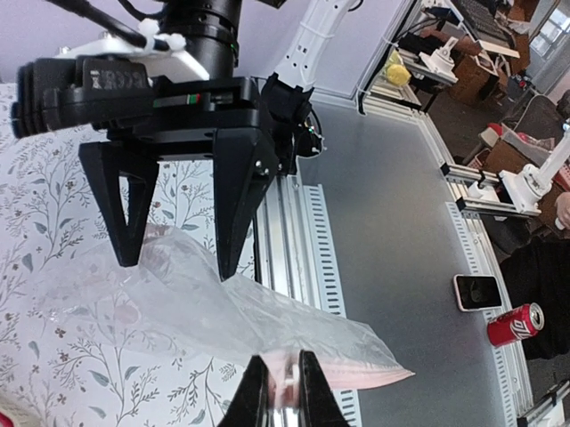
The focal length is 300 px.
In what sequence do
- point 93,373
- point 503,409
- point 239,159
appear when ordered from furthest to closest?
point 503,409, point 93,373, point 239,159

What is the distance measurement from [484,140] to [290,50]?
124.0 cm

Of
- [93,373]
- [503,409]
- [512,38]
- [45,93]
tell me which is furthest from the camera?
[512,38]

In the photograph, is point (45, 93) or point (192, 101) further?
point (192, 101)

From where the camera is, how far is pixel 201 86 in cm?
13.9

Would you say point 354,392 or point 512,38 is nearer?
point 354,392

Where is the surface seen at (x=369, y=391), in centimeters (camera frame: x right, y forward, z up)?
(12.9, 38.2, -27.0)

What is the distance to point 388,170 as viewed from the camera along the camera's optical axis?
658mm

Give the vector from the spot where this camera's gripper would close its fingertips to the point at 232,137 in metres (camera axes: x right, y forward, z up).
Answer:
(-0.024, 0.044, 0.085)

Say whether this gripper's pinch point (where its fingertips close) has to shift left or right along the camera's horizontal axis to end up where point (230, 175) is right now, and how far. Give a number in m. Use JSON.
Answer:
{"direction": "left", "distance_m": 0.025}

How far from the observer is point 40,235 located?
14.53 inches

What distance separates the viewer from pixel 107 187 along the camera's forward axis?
15.4 centimetres

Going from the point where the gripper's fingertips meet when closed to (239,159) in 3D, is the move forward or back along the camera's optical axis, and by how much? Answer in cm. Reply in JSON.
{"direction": "forward", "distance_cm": 4.6}

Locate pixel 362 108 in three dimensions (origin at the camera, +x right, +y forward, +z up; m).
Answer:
(0.214, 0.764, 0.272)

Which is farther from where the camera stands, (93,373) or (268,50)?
(268,50)

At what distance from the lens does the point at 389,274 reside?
1.660 ft

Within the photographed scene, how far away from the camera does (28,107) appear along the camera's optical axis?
0.066 m

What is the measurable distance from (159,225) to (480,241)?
0.696 m

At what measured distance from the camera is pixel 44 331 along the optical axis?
303mm

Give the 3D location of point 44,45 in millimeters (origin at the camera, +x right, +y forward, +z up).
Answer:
(-580, 507, 399)

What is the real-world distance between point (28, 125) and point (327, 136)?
2.074 ft

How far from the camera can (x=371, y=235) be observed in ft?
1.779

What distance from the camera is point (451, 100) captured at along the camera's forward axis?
2.897 m

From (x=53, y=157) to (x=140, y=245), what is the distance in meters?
0.434

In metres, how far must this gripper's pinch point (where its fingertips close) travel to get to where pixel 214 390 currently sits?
0.316

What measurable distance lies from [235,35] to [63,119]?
0.141m

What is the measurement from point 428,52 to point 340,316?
4.138 feet
